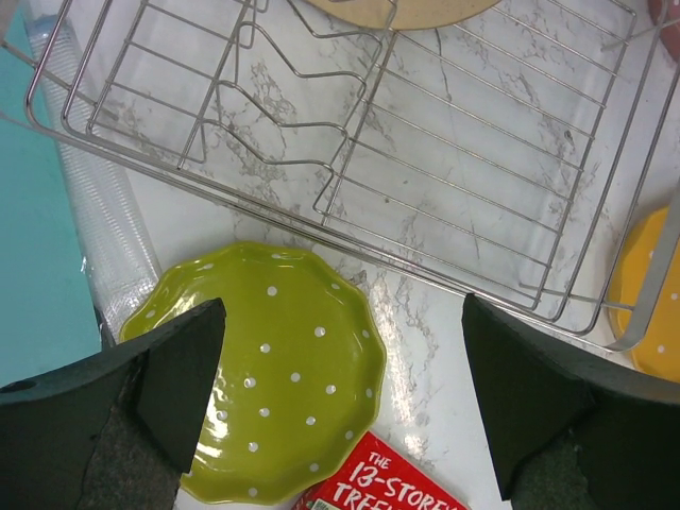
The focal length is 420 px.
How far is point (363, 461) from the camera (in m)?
0.329
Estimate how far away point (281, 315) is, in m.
0.320
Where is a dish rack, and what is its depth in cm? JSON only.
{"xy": [459, 156], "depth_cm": 35.8}
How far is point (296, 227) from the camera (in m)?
0.331
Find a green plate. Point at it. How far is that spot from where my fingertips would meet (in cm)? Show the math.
Where the fingertips would meet: at (341, 308), depth ≈ 14.9 cm
Green plate: at (295, 390), depth ≈ 32.4 cm
Forward = object depth - fingertip depth = 32.4 - 14.9 = 17.5 cm
Right of the fingertips ≈ -3.7 cm
Down from the fingertips ≈ 8.6 cm
Total distance = sqrt(forward^2 + right^2 + down^2) = sqrt(17.5^2 + (-3.7)^2 + 8.6^2) = 19.8 cm
